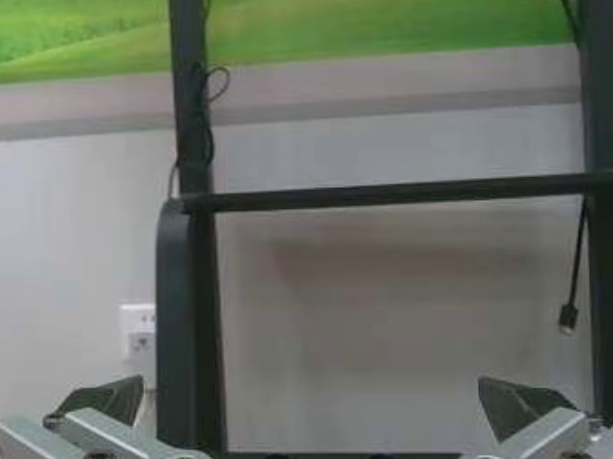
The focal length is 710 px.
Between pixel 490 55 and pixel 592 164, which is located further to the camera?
pixel 490 55

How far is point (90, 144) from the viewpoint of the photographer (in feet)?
3.44

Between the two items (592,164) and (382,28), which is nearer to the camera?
(592,164)

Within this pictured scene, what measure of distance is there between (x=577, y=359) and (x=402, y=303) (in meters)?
0.26

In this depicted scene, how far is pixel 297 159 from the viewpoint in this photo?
1040 millimetres

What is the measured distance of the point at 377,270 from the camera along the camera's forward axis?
1.04 meters

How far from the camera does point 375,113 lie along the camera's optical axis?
3.388 ft

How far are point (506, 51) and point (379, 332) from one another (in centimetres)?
44.1

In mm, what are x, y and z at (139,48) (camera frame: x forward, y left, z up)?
(1038, 247, 266)

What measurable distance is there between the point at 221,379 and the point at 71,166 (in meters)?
0.39

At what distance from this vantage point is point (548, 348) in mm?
1043

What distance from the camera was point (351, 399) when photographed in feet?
3.46

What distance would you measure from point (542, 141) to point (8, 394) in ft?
2.88

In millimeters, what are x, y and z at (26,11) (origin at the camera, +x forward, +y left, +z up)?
(1041, 417, 324)

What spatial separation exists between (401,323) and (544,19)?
1.571 feet

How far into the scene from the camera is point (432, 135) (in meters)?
1.03

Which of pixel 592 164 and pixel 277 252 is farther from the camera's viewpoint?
pixel 277 252

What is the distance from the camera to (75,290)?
105.9 cm

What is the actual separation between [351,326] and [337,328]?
2.1 centimetres

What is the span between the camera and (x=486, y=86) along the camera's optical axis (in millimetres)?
1026

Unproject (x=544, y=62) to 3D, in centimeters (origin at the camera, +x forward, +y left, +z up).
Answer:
(102.2, -33.7, 23.6)
